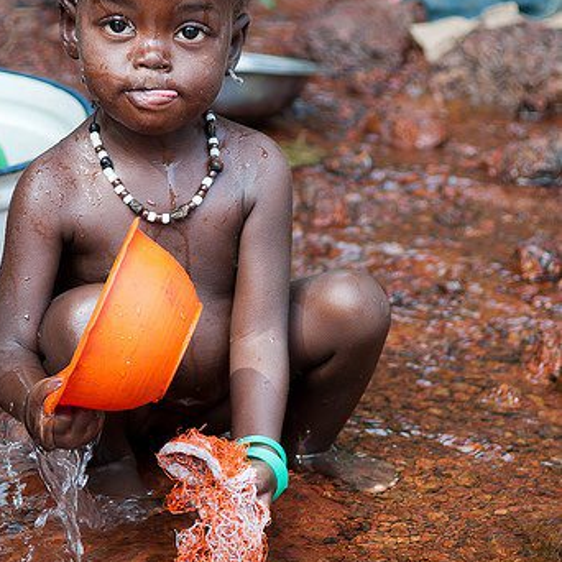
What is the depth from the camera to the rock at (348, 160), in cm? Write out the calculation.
Opposite edges: (322, 163), (373, 163)
True span across the view ≈ 17.2 cm
Span in the image = 373 - 322 = 51 px
Focal length ≈ 1380 px
Depth = focal length * true span / span in the image = 1380 * 17.2 / 51 = 465.4 cm
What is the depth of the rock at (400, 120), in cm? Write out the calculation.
Opposite edges: (364, 122), (447, 125)
True span across the view ≈ 29.8 cm
Span in the image = sqrt((447 - 364)^2 + (125 - 122)^2) = 83 px
Depth = focal length * true span / span in the image = 1380 * 29.8 / 83 = 495.5 cm
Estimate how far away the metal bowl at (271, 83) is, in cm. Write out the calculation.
Opposite edges: (214, 109), (316, 66)
True span across the view ≈ 38.3 cm
Span in the image = sqrt((316 - 214)^2 + (109 - 66)^2) = 111 px
Depth = focal length * true span / span in the image = 1380 * 38.3 / 111 = 476.2 cm
